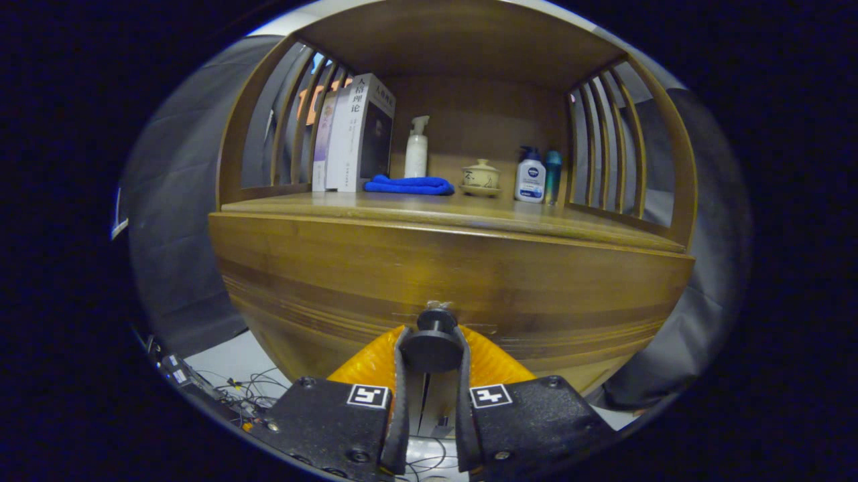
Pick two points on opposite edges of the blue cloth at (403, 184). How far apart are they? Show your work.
Real size ≈ 14.1 cm
Edges: (367, 182), (453, 187)
Size in the image = √((453 − 367)² + (187 − 182)²) = 86 px
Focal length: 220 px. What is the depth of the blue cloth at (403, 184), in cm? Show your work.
Depth = focal length × real size ÷ size in the image = 220 × 14.1 ÷ 86 = 36.1 cm
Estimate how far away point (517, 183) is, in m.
0.419
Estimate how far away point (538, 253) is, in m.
0.125
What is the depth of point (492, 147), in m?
0.421
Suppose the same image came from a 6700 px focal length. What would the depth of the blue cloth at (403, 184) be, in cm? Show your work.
Depth = focal length × real size ÷ size in the image = 6700 × 14.1 ÷ 86 = 1098.5 cm
